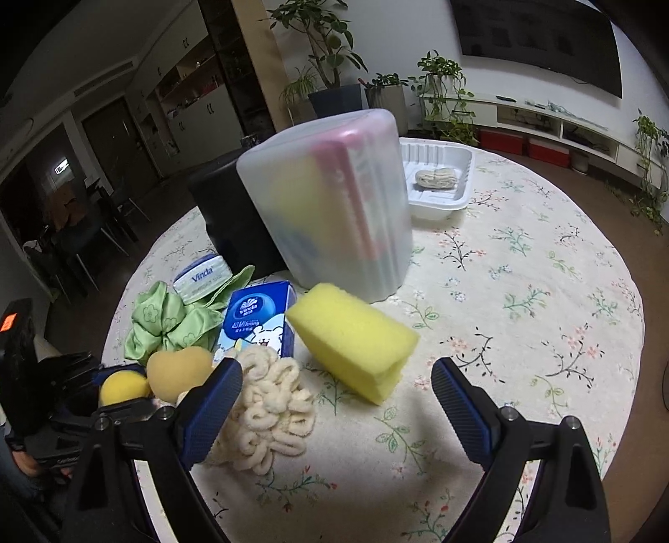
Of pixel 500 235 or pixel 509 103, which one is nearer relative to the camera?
pixel 500 235

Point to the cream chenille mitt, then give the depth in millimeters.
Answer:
[272,418], 116 millimeters

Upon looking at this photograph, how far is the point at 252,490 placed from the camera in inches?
4.42

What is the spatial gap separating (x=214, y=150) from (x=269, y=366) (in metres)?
3.415

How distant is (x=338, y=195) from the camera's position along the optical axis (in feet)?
0.438

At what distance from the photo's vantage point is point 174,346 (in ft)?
0.529

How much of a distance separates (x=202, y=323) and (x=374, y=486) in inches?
6.35

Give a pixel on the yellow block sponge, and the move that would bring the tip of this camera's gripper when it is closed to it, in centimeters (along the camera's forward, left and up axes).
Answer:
(351, 343), offset (-3.0, -0.5, 1.6)

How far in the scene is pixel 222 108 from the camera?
6.831 feet

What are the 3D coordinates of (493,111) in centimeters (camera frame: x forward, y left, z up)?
(109.5, -100.2, 113.3)

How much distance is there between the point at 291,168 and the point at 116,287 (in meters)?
2.028

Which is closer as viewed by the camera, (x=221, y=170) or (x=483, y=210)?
(x=221, y=170)

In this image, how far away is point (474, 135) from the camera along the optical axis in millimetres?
1293

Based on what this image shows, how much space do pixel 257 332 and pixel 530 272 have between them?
8.60 inches

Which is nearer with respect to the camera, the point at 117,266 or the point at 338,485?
the point at 338,485

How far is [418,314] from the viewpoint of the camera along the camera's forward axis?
173 millimetres

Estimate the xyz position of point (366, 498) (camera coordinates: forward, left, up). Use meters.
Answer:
(0.101, -0.016, -0.109)

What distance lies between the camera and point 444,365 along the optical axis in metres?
0.101

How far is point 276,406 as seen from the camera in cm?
11.6
